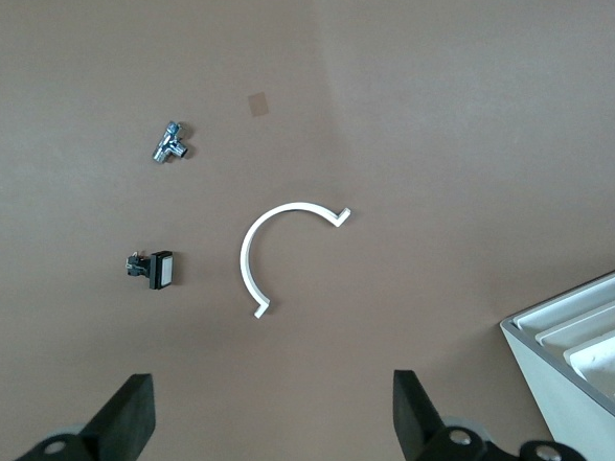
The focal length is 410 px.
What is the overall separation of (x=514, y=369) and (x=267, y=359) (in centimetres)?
36.2

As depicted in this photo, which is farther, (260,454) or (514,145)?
(260,454)

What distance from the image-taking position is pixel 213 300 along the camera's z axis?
1.949 ft

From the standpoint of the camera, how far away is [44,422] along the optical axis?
62.4cm

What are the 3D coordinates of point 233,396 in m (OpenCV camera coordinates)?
(-0.112, 0.252, 0.612)

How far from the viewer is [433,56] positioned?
1.785 ft

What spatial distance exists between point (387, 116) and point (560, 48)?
0.798 feet

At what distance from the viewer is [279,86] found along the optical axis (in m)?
0.554

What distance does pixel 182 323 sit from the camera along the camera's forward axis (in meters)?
0.600

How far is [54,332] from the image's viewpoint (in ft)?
1.990

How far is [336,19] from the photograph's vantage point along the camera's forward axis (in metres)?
0.541

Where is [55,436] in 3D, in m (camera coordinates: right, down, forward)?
(-0.068, 0.055, 0.107)

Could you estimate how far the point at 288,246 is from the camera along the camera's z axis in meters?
0.581

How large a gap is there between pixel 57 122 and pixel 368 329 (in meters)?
0.538

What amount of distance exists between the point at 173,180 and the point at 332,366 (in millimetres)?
357

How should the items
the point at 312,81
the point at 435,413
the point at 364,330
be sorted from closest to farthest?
the point at 435,413
the point at 312,81
the point at 364,330

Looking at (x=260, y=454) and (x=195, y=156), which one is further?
(x=260, y=454)

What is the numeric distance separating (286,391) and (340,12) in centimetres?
54.5

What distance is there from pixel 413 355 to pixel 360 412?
11.8cm

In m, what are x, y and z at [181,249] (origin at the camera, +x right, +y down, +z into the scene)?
(-0.183, 0.027, 0.586)

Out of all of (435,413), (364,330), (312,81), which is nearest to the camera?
(435,413)

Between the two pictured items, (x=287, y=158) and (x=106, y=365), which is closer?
(x=287, y=158)

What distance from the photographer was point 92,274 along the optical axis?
1.949 ft
